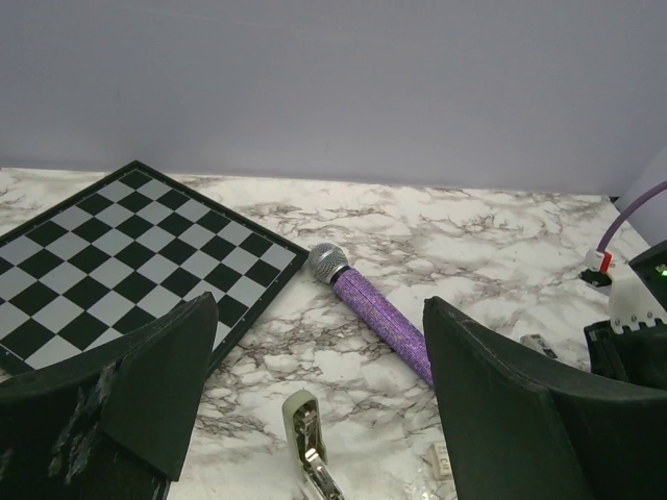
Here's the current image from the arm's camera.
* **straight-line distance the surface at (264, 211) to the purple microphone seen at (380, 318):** 25.8 cm
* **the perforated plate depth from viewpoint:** Not in the image
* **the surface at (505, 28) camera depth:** 57.9 cm
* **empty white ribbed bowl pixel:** No empty white ribbed bowl in view
